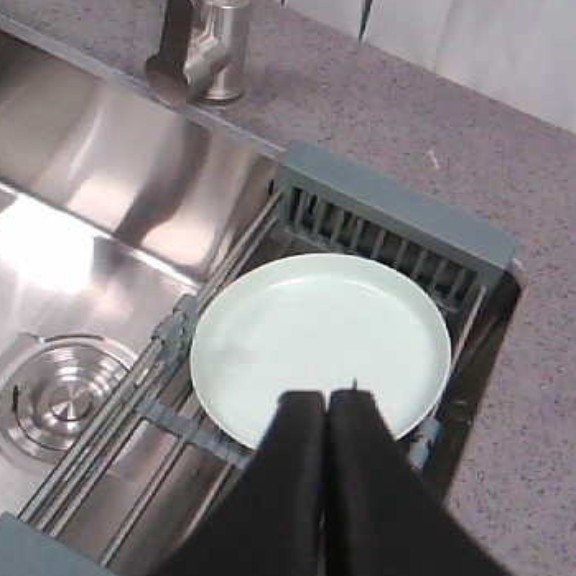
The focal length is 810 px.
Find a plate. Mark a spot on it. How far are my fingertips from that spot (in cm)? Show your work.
Where the fingertips would meet: pixel (331, 450), depth ≈ 12.0 cm
Plate: pixel (310, 321), depth ≈ 60.8 cm
Forward = object depth − fingertip depth = 60.8 − 12.0 = 48.8 cm
Right of the fingertips ≈ -1.6 cm
Down from the fingertips ≈ 2.6 cm
Total distance = √(forward² + right² + down²) = √(48.8² + (-1.6)² + 2.6²) = 48.9 cm
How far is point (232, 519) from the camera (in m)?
0.08
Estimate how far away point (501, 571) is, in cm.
7.4
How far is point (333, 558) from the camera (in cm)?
9.5
